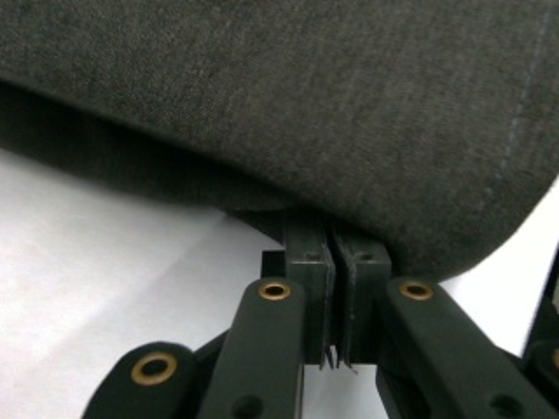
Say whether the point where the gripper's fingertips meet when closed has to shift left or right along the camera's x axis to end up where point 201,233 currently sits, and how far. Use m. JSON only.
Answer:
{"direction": "left", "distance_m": 0.042}

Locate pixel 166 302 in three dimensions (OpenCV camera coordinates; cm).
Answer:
(-4.1, 3.4, 14.0)

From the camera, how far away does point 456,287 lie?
0.14 metres

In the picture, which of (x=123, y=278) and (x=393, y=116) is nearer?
(x=393, y=116)

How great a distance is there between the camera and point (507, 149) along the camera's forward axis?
3.89 inches

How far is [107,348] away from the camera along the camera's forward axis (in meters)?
0.13

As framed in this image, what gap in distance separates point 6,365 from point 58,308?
22 mm

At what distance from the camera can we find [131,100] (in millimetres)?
113

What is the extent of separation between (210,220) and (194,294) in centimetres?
3.2

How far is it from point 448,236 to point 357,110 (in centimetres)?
4.2

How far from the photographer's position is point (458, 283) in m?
0.14

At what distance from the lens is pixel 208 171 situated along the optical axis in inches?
5.53

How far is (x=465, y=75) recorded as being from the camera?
0.342ft

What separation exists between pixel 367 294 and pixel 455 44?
77mm

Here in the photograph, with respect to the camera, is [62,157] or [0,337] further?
[62,157]

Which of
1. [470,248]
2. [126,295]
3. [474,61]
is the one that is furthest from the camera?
[126,295]

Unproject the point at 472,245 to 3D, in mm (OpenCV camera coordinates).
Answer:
(43, 8, 84)

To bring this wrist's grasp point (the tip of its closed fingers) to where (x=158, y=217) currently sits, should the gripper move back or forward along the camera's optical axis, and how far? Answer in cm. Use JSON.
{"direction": "forward", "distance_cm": 4.0}

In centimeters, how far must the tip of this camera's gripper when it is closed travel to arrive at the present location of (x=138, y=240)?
7.6

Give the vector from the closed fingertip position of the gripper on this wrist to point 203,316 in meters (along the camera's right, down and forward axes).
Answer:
(-0.038, 0.032, 0.026)

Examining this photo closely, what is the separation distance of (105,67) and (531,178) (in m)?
0.12

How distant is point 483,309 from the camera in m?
0.14

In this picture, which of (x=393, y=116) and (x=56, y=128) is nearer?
(x=393, y=116)

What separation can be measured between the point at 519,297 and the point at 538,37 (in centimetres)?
9.6

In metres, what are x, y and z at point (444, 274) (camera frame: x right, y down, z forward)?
(0.039, 0.016, 0.090)

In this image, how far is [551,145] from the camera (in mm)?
98

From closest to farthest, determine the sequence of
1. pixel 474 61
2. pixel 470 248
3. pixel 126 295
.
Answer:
pixel 470 248 → pixel 474 61 → pixel 126 295
